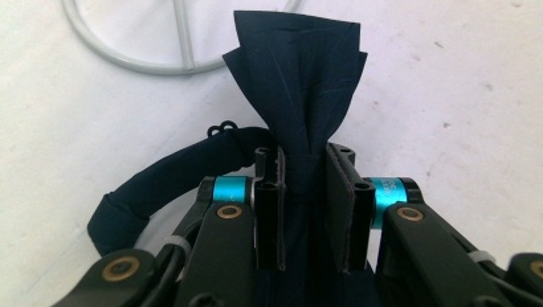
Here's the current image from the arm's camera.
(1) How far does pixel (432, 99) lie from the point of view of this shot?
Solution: 14.3 centimeters
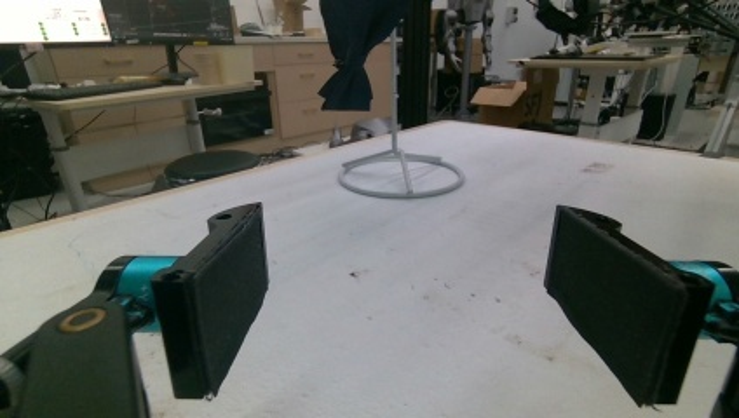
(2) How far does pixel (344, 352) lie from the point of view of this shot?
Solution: 18.2 centimeters
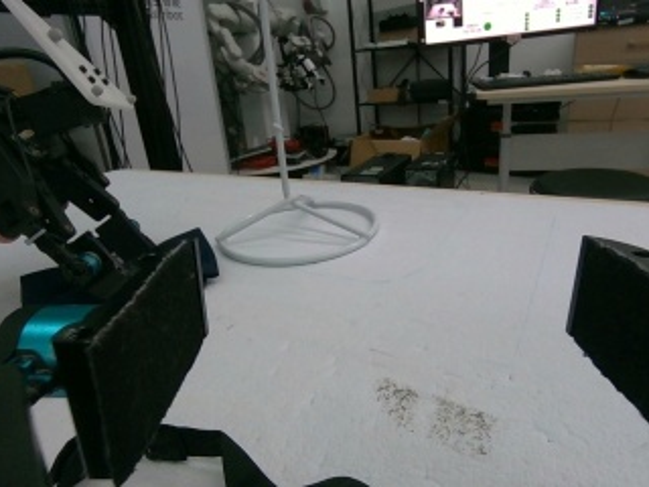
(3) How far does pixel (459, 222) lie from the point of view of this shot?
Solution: 36.6 centimeters
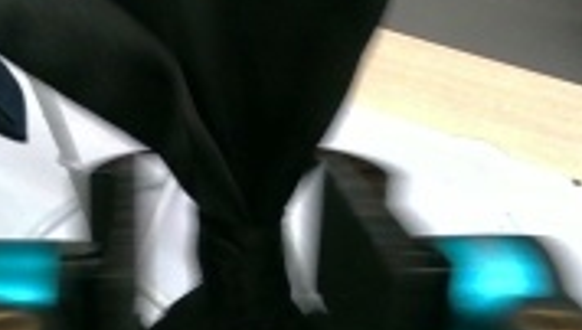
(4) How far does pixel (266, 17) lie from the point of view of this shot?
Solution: 11.9 centimeters
